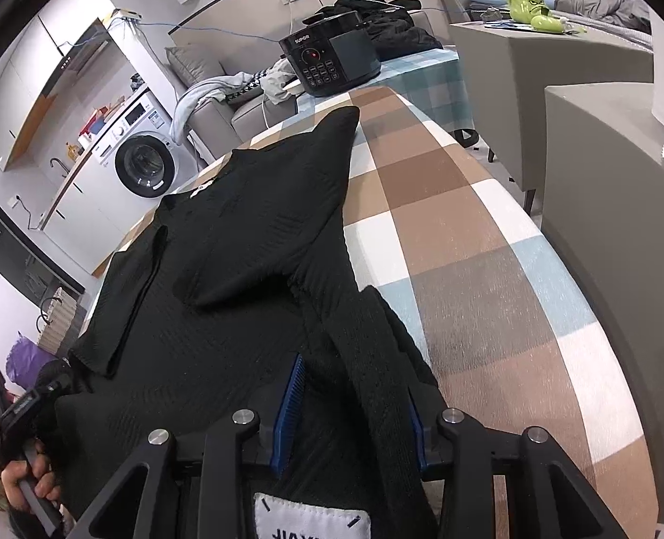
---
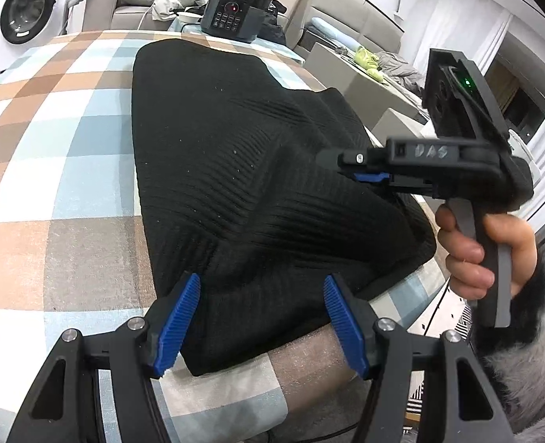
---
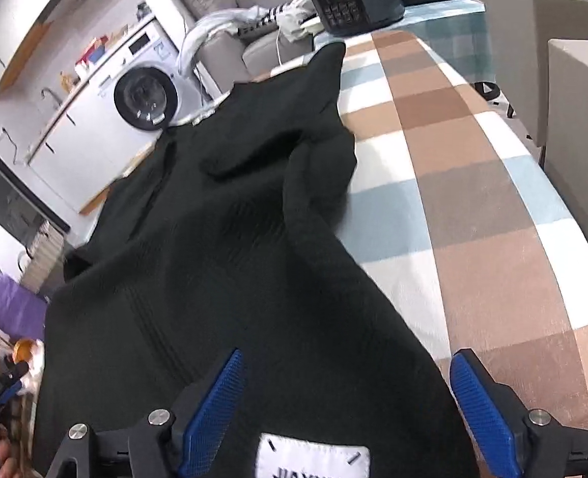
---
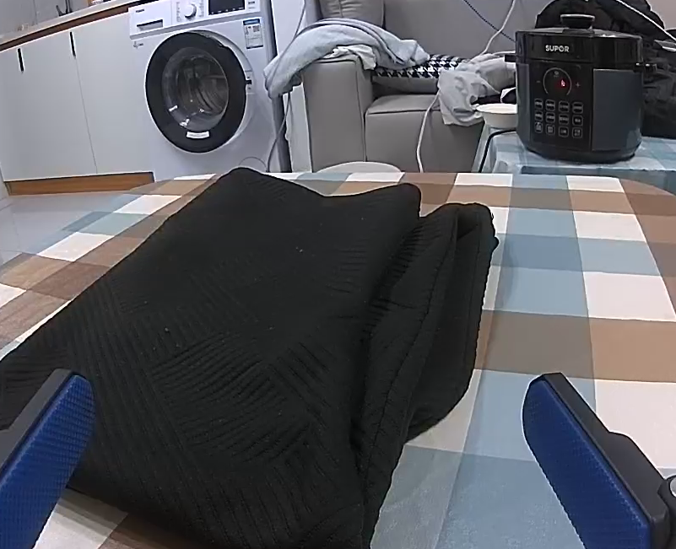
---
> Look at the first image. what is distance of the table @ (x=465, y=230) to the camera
176 millimetres
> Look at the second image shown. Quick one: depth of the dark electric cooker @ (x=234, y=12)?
729 millimetres
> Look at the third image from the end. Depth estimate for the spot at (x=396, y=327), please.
70 millimetres
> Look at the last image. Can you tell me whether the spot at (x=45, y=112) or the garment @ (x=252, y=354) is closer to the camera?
The garment @ (x=252, y=354)
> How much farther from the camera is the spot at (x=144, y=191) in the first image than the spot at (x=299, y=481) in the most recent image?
1645 millimetres
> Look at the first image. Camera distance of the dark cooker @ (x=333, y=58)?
734 millimetres
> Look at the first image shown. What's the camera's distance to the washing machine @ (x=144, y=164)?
1778 millimetres
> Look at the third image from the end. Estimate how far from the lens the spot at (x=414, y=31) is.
2538 millimetres
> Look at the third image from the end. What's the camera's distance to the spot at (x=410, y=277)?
241 millimetres
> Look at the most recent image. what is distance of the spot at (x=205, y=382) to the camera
273 millimetres
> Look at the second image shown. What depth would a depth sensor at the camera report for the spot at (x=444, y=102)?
153 millimetres
